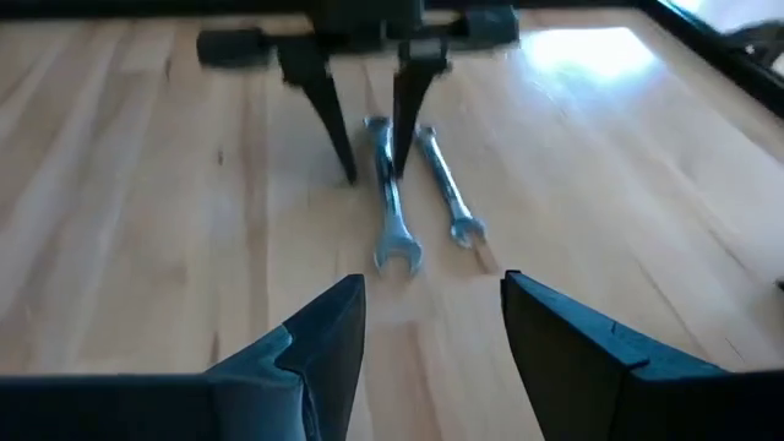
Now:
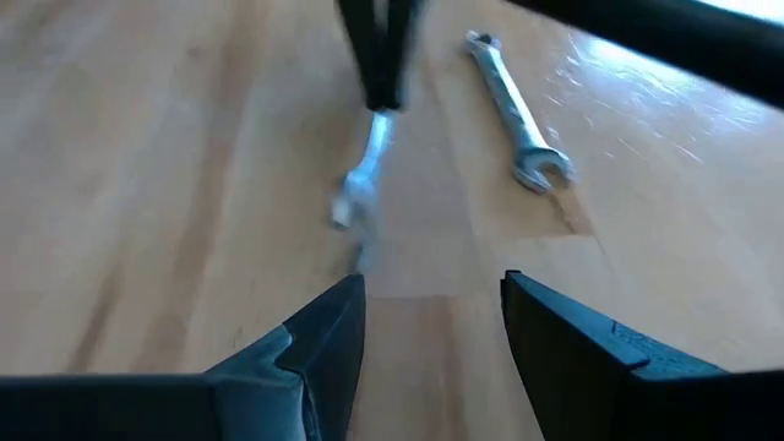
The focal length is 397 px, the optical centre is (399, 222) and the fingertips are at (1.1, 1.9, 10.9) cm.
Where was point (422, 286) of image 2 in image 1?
[399, 316]
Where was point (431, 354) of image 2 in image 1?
[408, 369]
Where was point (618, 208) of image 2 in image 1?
[515, 255]
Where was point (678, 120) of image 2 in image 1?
[556, 187]
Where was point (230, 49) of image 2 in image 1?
[245, 149]
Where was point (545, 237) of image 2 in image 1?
[470, 276]
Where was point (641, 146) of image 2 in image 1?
[530, 209]
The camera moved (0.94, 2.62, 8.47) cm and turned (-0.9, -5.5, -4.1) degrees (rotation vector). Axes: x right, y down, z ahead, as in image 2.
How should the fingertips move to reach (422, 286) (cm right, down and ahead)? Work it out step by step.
Same point in image 1: (399, 316)
Lens distortion: small
With the camera's turn undone = (399, 316) rotated by (0.9, 5.5, 4.1) degrees = (431, 311)
Shift in y = 311 - 286 = 25 px
Pixels from centre = 311 - 222 = 89 px
Depth = (focal length * move down - pixels from centre * move ahead) / shift = (397 * 2.62 - 89 * 8.47) / 25 = (1040.14 - 753.83) / 25 = 286.31 / 25 = 11.5 cm
Right of the camera = (x - centre x) * depth / focal length = (422 - 399) * 11.5 / 397 = 0.7 cm
Down from the camera = (y - centre y) * depth / focal length = (286 - 222) * 11.5 / 397 = 1.9 cm
From the fingertips = (right, down, depth) - fingertips = (0.7, 1.9, 11.5) - (1.1, 1.9, 10.9) = (-0.4, 0.0, 0.6) cm
Would the fingertips close on that exact spot? yes
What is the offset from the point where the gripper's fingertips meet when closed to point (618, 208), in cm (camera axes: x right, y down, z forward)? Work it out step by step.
Same point in image 1: (515, 255)
Lens distortion: small
With the camera's turn undone = (515, 255) rotated by (0.9, 5.5, 4.1) degrees = (555, 260)
Shift in x = 555 - 618 = -63 px
Pixels from centre = 555 - 399 = 156 px
Depth = (focal length * move right - pixels from centre * move ahead) / shift = (397 * 0.94 - 156 * 8.47) / (-63) = (373.18 - 1321.32) / (-63) = -948.14 / (-63) = 15.0 cm
Right of the camera = (x - centre x) * depth / focal length = (618 - 399) * 15.0 / 397 = 8.3 cm
Down from the camera = (y - centre y) * depth / focal length = (208 - 222) * 15.0 / 397 = -0.5 cm
From the fingertips = (right, down, depth) - fingertips = (8.3, -0.5, 15.0) - (1.1, 1.9, 10.9) = (7.2, -2.4, 4.1) cm
Would the fingertips close on that exact spot? no
